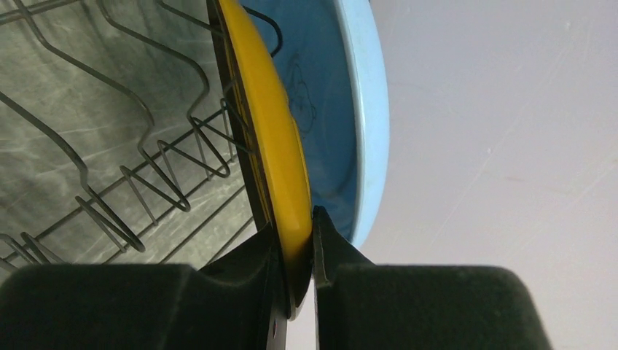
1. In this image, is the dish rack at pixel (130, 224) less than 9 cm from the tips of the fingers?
no
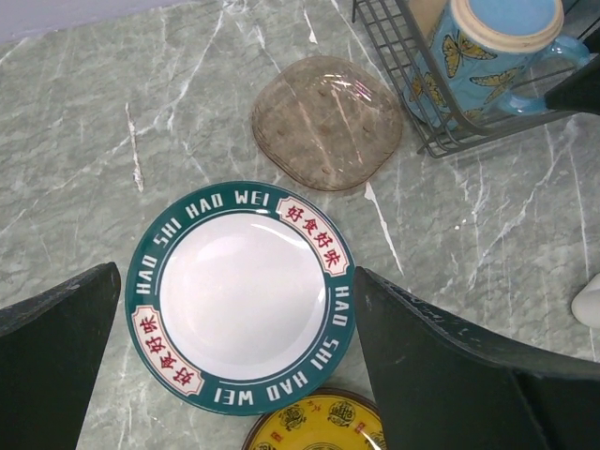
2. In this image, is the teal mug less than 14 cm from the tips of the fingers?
no
